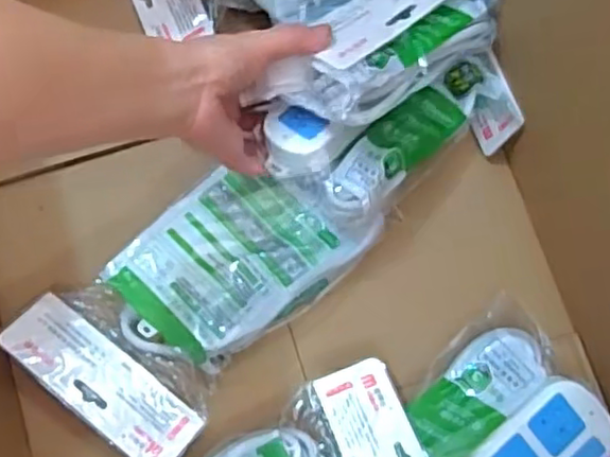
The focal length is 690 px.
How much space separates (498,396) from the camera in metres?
0.49

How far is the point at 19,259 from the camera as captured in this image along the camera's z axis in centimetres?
55.8

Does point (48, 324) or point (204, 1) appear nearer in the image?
point (48, 324)

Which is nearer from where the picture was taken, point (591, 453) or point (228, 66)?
point (228, 66)

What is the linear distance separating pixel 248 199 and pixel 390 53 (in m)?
0.16

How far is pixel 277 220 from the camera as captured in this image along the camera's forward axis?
1.764 ft

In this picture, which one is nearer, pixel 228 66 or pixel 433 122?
pixel 228 66

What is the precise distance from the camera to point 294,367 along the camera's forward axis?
546 millimetres

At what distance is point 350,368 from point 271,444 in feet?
0.26

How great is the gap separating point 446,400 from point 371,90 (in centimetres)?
22.8

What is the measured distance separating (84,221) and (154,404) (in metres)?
0.16

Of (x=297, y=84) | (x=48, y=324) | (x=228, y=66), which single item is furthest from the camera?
(x=48, y=324)

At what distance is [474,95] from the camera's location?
0.56 meters

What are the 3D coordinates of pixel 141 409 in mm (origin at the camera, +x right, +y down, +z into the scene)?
(-121, 134, 513)

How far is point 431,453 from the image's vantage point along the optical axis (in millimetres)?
483

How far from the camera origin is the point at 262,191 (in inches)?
21.35

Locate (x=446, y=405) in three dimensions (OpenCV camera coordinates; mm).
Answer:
(102, 129, 500)

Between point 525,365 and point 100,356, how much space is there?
0.31 metres

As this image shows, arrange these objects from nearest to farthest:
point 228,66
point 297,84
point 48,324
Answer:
point 228,66
point 297,84
point 48,324

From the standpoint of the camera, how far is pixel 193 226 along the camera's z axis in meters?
0.53

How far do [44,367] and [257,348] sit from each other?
0.16m

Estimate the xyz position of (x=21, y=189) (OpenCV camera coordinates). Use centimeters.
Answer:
(-23.3, -3.2, 57.4)

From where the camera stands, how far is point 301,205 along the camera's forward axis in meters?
0.54
